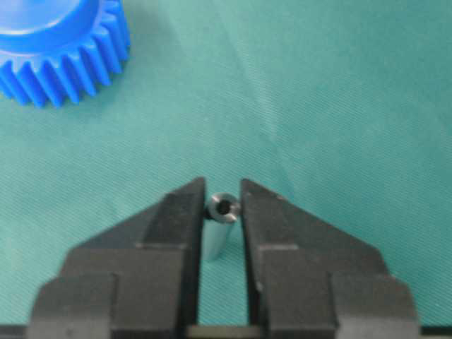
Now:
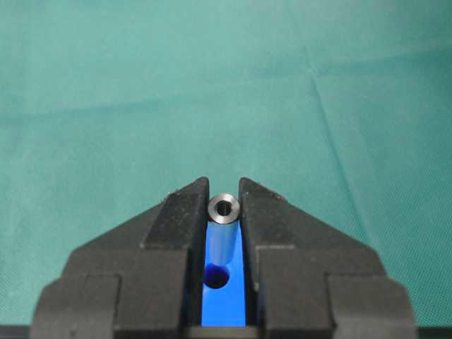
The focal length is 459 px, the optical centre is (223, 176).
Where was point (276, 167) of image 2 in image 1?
out of view
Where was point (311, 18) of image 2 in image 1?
out of view
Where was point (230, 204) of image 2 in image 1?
moved
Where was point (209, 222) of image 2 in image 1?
moved
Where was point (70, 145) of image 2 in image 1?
out of view
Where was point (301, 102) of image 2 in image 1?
out of view
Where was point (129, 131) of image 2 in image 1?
out of view
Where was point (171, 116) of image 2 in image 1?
out of view
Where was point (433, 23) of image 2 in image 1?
out of view
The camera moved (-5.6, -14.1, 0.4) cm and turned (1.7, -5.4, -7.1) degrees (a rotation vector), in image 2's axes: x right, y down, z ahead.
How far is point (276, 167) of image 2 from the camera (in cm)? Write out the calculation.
In image 1: out of view, so can't triangulate
Depth by eye ≈ 30.1 cm
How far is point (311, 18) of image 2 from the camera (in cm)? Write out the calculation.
In image 1: out of view, so can't triangulate
Depth by eye ≈ 36.3 cm
